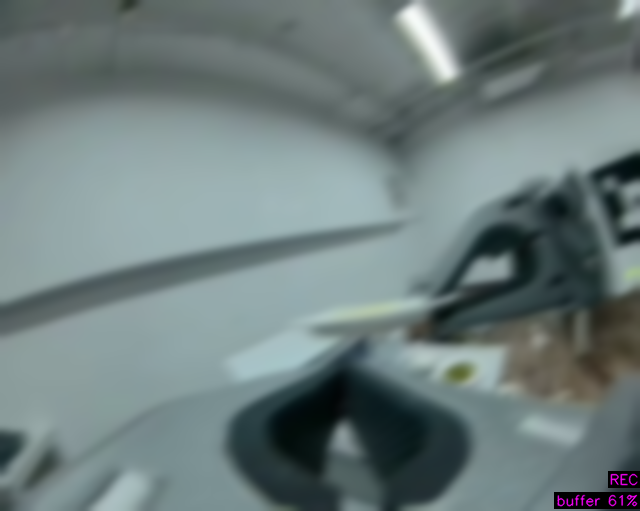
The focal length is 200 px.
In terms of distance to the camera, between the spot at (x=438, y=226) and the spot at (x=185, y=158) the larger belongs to the spot at (x=438, y=226).
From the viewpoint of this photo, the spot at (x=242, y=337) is 137 centimeters away.
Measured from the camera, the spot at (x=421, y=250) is 344 centimeters away.
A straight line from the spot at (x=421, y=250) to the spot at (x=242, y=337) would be 328 centimeters long.
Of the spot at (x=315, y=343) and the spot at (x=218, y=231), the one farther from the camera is the spot at (x=218, y=231).
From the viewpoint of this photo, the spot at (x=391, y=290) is 259 centimeters away.
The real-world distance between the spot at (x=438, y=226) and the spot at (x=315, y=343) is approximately 369 centimeters.
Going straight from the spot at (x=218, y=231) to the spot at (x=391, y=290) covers 217 centimeters.
